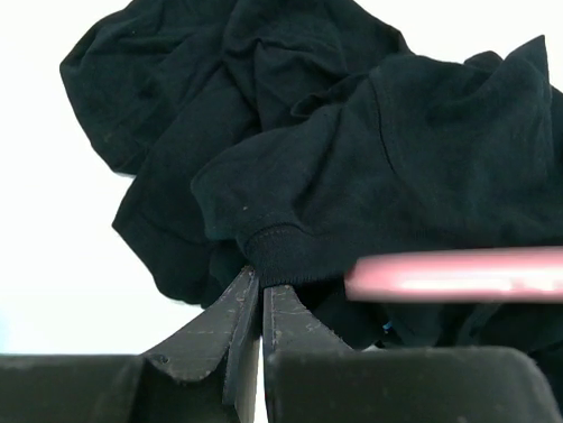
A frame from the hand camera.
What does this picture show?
A dark gripper is holding a crumpled piece of black or very dark green fabric above a white surface, with a blurry pink object at the right.
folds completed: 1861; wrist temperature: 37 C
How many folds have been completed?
1861 folds have been completed.
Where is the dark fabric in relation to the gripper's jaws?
Pinched between the jaw tips
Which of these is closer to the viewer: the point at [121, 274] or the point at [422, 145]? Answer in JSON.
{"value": "point at [422, 145]"}
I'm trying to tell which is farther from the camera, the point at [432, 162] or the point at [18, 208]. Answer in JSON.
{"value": "point at [18, 208]"}
